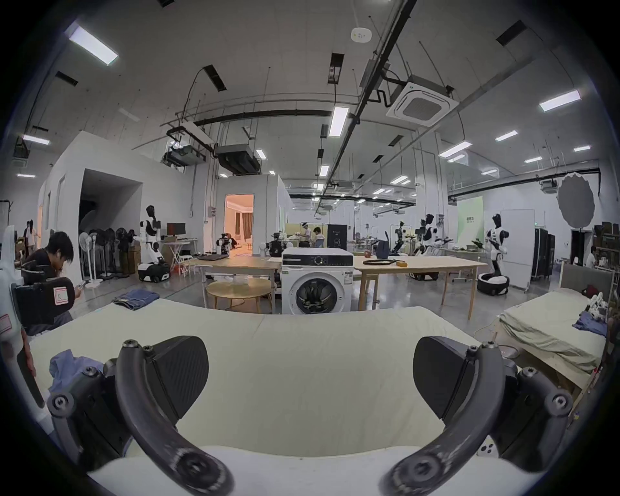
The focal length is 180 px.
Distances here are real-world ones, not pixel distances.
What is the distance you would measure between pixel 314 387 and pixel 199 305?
2365mm

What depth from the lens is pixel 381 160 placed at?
888.3 cm

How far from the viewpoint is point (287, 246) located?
2.986 meters

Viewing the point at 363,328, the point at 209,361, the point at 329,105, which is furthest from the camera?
the point at 329,105

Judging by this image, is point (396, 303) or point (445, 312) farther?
point (396, 303)

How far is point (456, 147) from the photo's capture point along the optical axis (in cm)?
330.0

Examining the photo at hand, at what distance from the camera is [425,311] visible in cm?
93.1

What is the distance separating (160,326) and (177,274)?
3.969 metres

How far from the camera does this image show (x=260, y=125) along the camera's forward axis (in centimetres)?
610.2

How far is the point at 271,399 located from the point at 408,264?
170.5cm

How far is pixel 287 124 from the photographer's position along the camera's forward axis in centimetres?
618.8

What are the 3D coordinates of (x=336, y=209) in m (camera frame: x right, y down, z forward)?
(1.302, -1.884, 8.669)

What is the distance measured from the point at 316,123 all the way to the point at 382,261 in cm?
664.7

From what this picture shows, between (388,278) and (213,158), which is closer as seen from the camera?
(388,278)

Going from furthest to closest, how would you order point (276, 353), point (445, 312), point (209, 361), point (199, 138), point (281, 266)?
point (199, 138), point (445, 312), point (281, 266), point (276, 353), point (209, 361)

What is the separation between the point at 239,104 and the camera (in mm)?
4450

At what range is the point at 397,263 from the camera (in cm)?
160.0

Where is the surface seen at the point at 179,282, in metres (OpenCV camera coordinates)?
(-2.652, 0.700, 3.072)

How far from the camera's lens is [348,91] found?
160.43 inches

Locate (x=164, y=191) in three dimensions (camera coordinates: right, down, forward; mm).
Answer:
(-4353, -1701, 4203)

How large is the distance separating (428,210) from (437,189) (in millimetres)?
965

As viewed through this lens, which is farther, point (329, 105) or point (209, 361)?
point (329, 105)

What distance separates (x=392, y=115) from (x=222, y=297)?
155.63 inches
